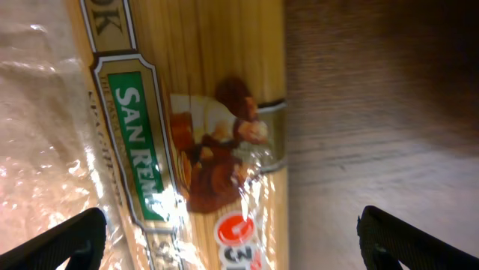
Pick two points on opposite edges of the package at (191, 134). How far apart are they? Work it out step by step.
Physical span ≈ 8.3 cm
Opposite edges: (98, 136), (284, 133)
Apparent span = √((284 - 98)² + (136 - 133)²) = 186 px
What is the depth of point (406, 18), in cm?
11.2
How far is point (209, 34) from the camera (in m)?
0.09
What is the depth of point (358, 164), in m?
0.14
